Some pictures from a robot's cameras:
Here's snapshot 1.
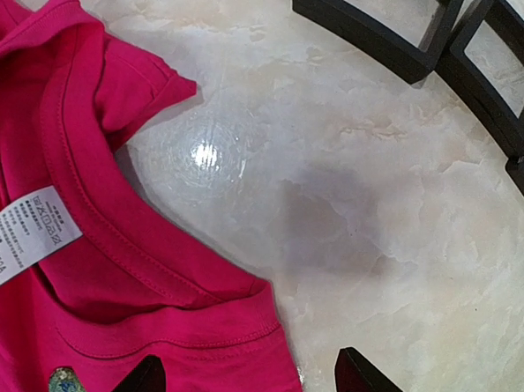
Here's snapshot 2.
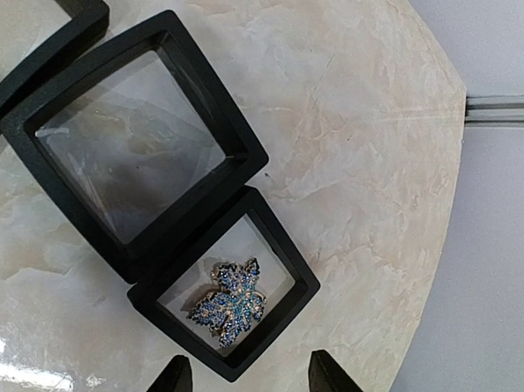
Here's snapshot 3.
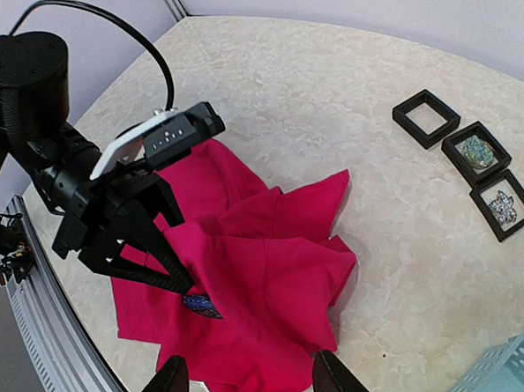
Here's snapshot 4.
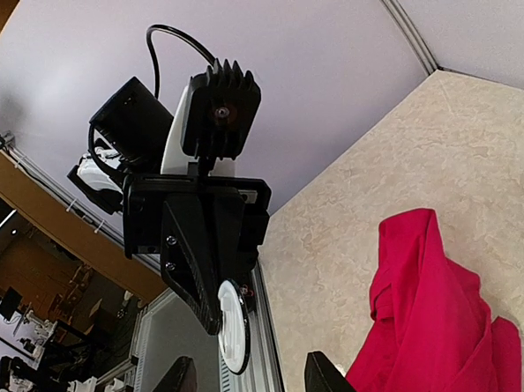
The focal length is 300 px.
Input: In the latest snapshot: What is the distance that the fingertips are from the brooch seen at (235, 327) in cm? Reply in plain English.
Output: 2.9 centimetres, roughly.
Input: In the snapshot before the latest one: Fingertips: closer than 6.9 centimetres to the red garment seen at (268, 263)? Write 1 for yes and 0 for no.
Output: 0
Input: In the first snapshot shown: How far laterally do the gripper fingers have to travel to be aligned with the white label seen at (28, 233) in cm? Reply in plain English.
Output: 8.1 centimetres left or so.
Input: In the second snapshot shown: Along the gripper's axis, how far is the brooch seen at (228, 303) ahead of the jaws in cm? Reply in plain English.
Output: That'd be 4.0 centimetres.
